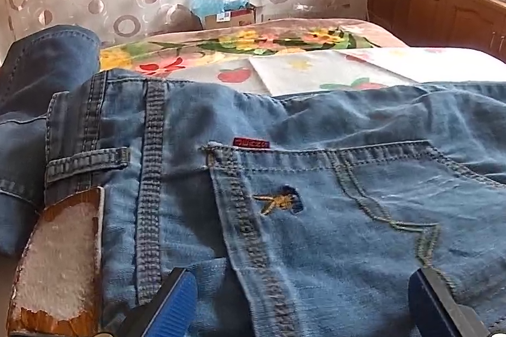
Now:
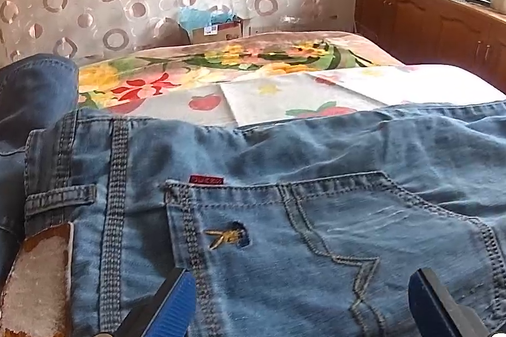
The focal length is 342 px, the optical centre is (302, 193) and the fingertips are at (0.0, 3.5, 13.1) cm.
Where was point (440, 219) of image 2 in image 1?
[489, 189]
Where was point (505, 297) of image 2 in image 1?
out of view
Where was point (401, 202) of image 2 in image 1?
[449, 172]
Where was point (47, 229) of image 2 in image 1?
[73, 195]
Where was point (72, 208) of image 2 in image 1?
[102, 172]
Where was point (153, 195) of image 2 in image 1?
[194, 158]
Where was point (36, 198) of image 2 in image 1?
[60, 163]
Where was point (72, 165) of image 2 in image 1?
[102, 127]
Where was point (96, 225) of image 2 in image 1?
[130, 190]
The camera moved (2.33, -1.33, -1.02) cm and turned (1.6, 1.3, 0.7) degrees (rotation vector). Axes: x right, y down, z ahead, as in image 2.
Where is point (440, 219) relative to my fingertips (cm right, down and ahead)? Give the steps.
Same point in image 1: (489, 189)
Lens distortion: too large to triangulate
Depth by eye ≈ 18.4 cm
Right of the camera ≈ 7.9 cm
Down from the camera ≈ 1.5 cm
Offset = (right, down, depth) − fingertips = (7.9, 1.5, 18.4) − (0.0, 3.5, 13.1) = (7.9, -2.0, 5.3) cm
Between the fingers? no
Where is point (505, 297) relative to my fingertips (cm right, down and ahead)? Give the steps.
Same point in image 1: out of view, so can't triangulate
Depth by eye ≈ 13.8 cm
Right of the camera ≈ 9.8 cm
Down from the camera ≈ 5.0 cm
Offset = (right, down, depth) − fingertips = (9.8, 5.0, 13.8) − (0.0, 3.5, 13.1) = (9.8, 1.5, 0.7) cm
Between the fingers? no
